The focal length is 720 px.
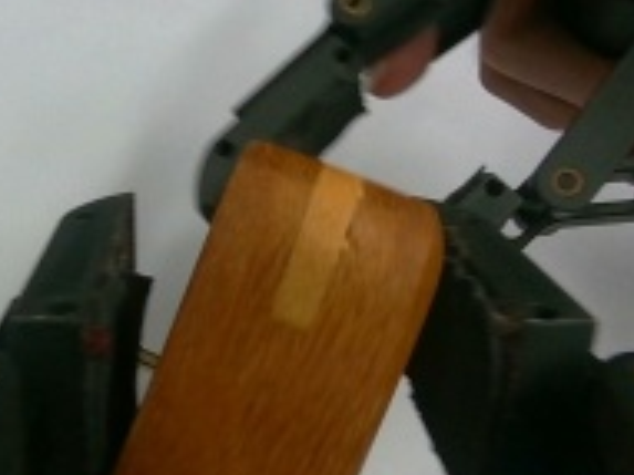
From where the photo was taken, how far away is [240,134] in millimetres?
132

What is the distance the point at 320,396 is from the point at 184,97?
11.38 inches

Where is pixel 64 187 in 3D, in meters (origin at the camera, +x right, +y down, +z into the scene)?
(-0.110, -0.022, 0.301)

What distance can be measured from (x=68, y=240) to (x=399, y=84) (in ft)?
0.311

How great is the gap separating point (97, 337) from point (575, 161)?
0.290 feet

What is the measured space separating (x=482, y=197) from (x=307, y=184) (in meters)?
0.057

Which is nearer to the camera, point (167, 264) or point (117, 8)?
point (167, 264)

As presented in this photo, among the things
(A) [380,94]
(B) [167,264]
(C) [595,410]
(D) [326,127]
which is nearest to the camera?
(C) [595,410]

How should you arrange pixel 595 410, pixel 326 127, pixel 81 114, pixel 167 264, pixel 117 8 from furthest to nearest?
pixel 117 8 → pixel 81 114 → pixel 167 264 → pixel 326 127 → pixel 595 410

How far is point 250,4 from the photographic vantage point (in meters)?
0.395

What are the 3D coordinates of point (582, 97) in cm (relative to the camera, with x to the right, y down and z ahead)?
(6.5, -3.5, 19.3)

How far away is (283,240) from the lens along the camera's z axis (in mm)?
78

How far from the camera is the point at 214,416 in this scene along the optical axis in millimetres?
82

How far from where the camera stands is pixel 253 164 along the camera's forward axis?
0.080 meters

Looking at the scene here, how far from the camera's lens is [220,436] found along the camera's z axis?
0.274 feet

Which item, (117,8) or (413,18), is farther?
(117,8)

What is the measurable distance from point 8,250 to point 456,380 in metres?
0.239

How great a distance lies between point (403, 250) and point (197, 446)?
0.105 ft

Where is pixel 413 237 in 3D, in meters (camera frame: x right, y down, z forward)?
(0.010, 0.000, 0.082)

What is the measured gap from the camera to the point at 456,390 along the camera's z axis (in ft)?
0.283

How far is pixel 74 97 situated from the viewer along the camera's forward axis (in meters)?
0.330

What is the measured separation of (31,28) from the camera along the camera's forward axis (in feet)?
1.143

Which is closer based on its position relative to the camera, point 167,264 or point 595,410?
point 595,410
